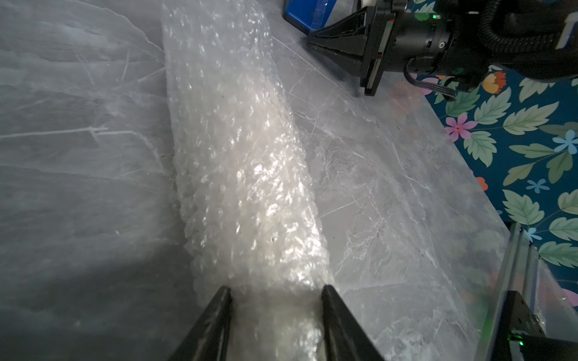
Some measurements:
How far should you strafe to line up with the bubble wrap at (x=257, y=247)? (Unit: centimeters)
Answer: Left by 1.1 centimeters.
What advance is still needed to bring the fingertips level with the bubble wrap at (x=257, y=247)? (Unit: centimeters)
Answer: 0.8 centimeters.
